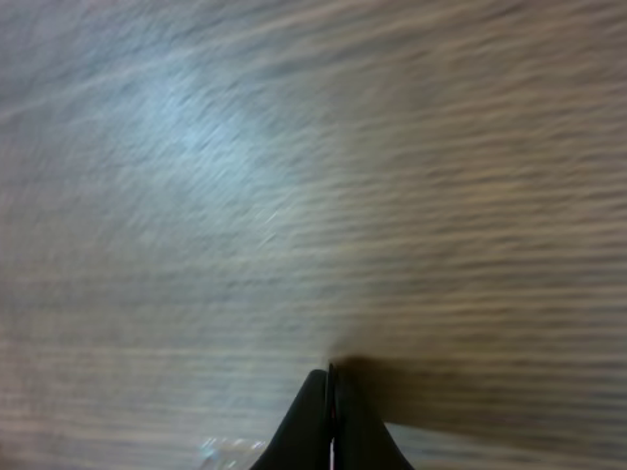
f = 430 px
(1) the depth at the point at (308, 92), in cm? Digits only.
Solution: 8.7
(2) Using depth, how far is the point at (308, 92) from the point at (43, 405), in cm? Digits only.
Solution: 12.8
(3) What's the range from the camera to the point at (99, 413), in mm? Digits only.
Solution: 128
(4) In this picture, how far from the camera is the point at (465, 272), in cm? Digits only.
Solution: 8.3
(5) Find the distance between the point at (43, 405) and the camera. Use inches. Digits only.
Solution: 5.4
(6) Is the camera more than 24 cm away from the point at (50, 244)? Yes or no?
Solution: No.
